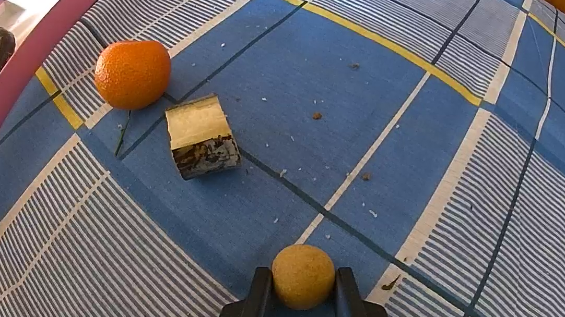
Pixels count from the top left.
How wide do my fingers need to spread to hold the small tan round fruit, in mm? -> 22
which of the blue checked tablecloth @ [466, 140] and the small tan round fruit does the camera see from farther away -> blue checked tablecloth
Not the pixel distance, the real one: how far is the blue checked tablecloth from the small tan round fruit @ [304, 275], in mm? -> 111
